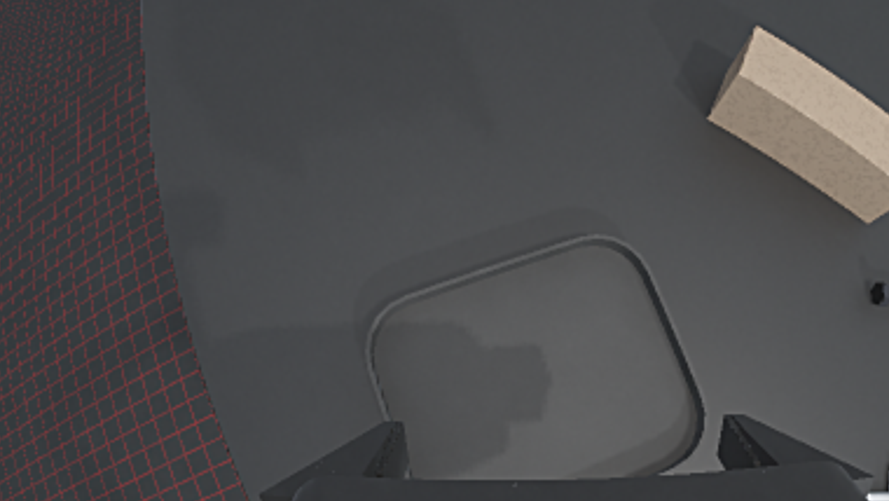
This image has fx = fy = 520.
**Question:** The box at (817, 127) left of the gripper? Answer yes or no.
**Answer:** No.

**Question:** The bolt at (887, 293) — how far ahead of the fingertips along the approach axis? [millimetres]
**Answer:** The bolt at (887, 293): 143 mm.

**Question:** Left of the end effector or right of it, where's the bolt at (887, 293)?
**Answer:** Easy: right.

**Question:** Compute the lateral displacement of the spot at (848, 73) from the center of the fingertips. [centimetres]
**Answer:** 27.2 cm to the right to line up with the spot at (848, 73).

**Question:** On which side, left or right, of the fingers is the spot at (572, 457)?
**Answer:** For the spot at (572, 457), it's right.

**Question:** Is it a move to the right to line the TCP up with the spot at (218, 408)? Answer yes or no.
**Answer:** No.

